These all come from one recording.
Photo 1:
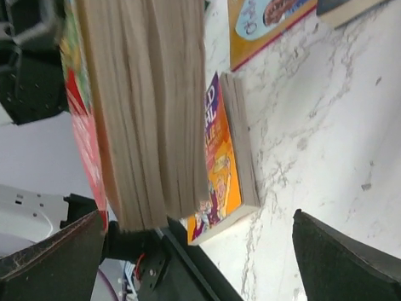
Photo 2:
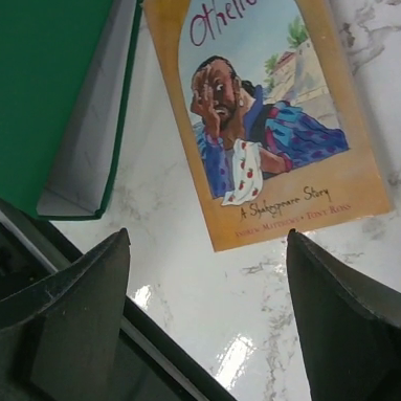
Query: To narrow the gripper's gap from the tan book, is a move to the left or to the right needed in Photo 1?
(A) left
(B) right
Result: (A) left
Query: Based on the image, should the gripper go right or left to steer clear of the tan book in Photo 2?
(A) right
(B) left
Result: (B) left
